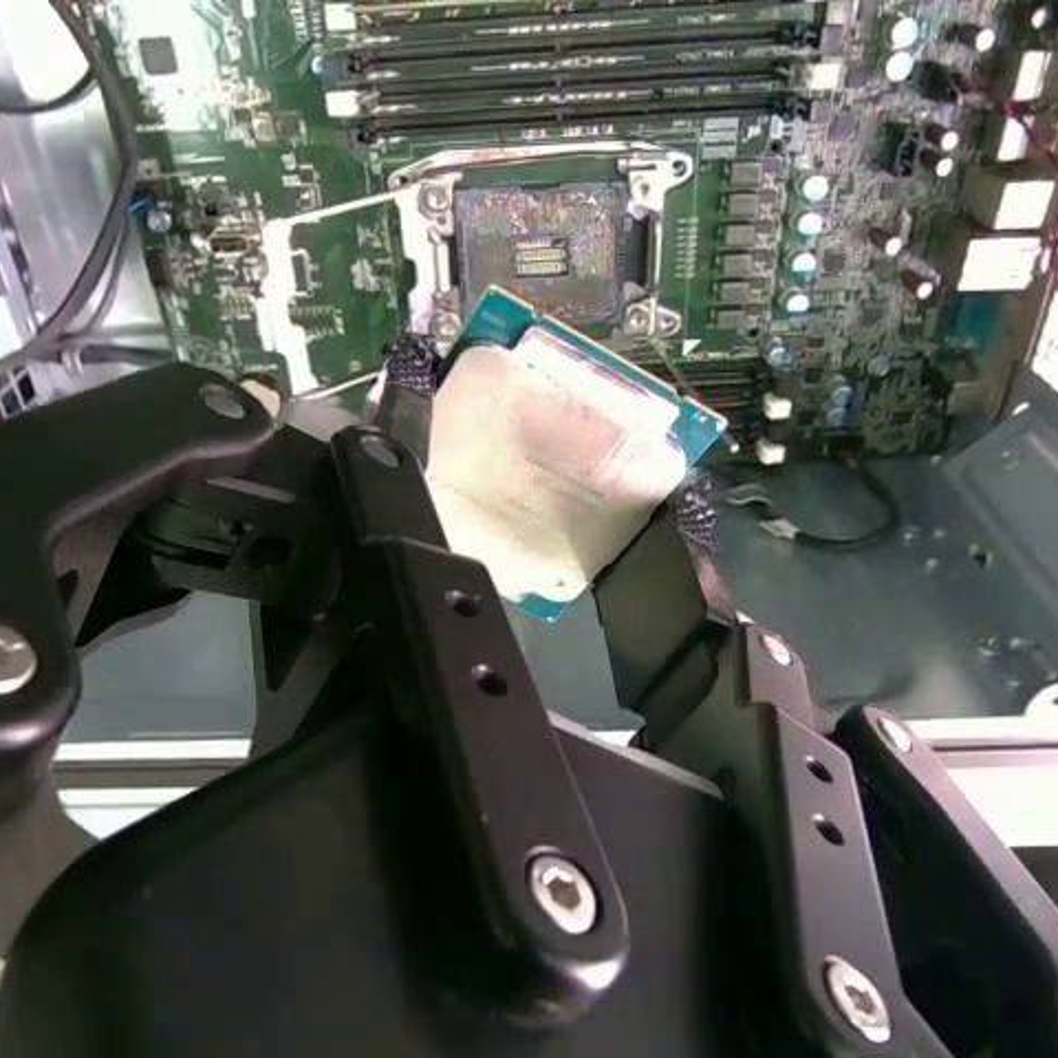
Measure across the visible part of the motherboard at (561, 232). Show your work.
True span ≈ 30.3 cm
Edge pixels: (144, 232), (1045, 232)
Span in pixels = 1045 - 144 = 901 px
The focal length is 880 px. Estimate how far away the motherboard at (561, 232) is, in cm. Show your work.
Distance = focal length · true span / span in pixels = 880 · 30.3 / 901 = 29.6 cm
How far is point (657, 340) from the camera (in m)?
0.329
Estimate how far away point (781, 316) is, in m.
0.323
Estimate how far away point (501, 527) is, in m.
0.152
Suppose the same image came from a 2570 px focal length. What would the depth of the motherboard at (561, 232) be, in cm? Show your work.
Distance = focal length · true span / span in pixels = 2570 · 30.3 / 901 = 86.4 cm
